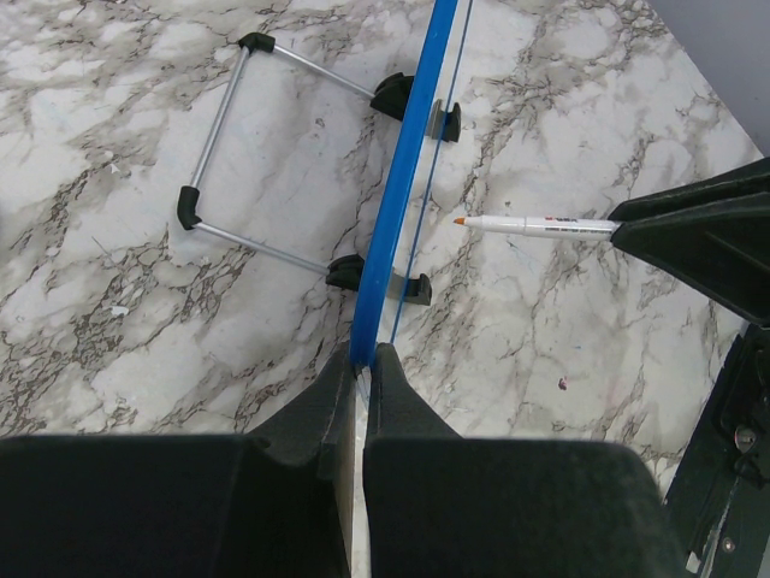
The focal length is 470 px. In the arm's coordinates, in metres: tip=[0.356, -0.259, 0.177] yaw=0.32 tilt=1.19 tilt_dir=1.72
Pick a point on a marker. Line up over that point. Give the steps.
Marker: at (551, 228)
Spot straight below the gripper: (278, 392)
Error right in the picture ≈ 0.099 m
Error up in the picture ≈ 0.068 m
Picture right, in the arm's axes = (cos(yaw), sin(yaw)) = (cos(0.32), sin(0.32)) = (0.949, 0.315)
Picture up, in the arm's axes = (-sin(yaw), cos(yaw)) = (-0.315, 0.949)
Move = error right · picture right + error up · picture up = 0.099 · (0.949, 0.315) + 0.068 · (-0.315, 0.949) = (0.073, 0.096) m
Goal = tip + move = (0.356, -0.259) + (0.073, 0.096) = (0.429, -0.163) m
Length of the move = √(0.073² + 0.096²) = 0.121 m
Lined up already (within 0.02 m)? 0.121 ≥ 0.02, so no
